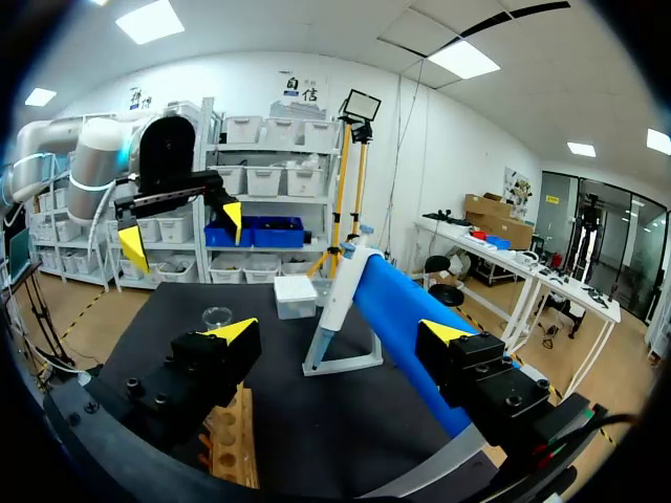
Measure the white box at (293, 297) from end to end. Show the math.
Actual span: about 10.7 cm
Edges: (275, 298), (317, 296)
Span in the image = sqrt((317 - 275)^2 + (298 - 296)^2) = 42 px
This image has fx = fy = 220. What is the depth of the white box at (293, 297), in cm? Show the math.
Distance = focal length * actual span / span in the image = 220 * 10.7 / 42 = 56.0 cm
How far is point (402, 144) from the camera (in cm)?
242.5
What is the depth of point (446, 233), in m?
1.99
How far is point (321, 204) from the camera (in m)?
2.35
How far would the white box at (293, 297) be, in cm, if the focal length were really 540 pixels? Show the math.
Distance = focal length * actual span / span in the image = 540 * 10.7 / 42 = 137.6 cm
